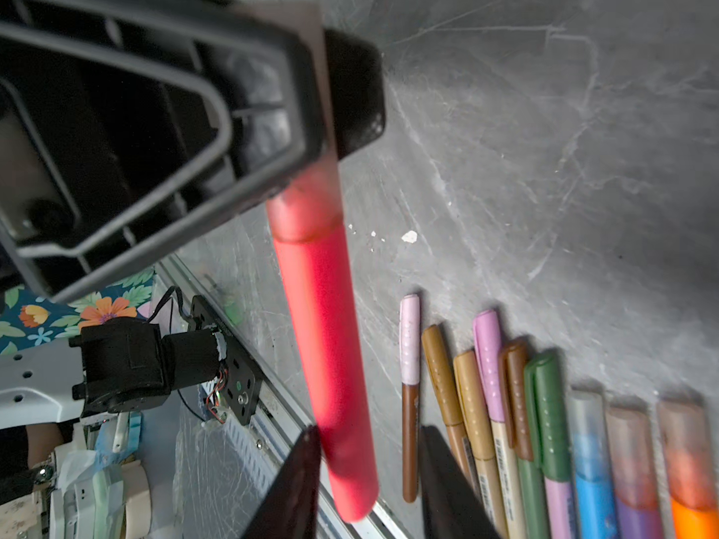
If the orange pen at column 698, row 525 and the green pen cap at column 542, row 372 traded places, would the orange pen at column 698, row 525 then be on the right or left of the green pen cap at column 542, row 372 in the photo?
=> left
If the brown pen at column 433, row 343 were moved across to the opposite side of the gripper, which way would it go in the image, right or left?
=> left
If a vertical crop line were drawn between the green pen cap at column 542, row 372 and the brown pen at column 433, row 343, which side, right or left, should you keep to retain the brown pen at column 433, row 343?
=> left
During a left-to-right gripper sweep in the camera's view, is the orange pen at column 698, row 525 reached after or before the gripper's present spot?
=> after
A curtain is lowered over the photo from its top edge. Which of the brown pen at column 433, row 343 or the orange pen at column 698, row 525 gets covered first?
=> the brown pen
